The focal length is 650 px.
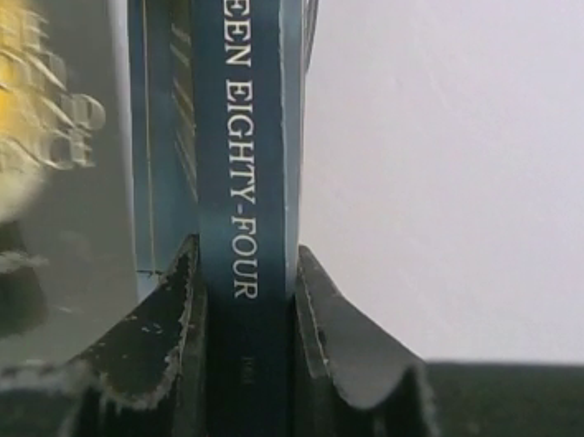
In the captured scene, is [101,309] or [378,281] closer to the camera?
[101,309]

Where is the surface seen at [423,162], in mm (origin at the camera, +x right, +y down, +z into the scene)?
(83, -36, 414)

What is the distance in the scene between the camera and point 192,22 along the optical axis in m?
0.094

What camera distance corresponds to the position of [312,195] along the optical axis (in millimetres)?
451

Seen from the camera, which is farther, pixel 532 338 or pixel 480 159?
pixel 480 159

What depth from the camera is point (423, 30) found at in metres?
0.435

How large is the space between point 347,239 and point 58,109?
8.59 inches

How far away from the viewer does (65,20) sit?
26.8 centimetres

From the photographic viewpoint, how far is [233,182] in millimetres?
101

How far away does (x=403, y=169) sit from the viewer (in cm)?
42.0

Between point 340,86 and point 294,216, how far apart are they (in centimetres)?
36.8

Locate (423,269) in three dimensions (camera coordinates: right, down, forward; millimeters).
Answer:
(79, 30, 402)

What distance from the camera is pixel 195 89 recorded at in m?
0.097

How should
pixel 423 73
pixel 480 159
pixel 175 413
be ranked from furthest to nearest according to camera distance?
pixel 423 73 → pixel 480 159 → pixel 175 413

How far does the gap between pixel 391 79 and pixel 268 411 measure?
361mm

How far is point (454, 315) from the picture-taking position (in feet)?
1.272

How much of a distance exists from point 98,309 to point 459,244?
213 millimetres

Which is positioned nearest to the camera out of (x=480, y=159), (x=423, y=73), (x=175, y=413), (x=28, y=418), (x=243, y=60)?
(x=28, y=418)

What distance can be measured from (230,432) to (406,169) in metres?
0.326

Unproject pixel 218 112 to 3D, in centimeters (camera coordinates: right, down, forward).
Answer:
(-1.1, -1.6, 9.8)

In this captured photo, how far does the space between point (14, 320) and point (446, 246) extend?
248 millimetres

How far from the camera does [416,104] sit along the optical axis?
42.5 centimetres

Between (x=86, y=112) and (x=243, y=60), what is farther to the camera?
(x=86, y=112)
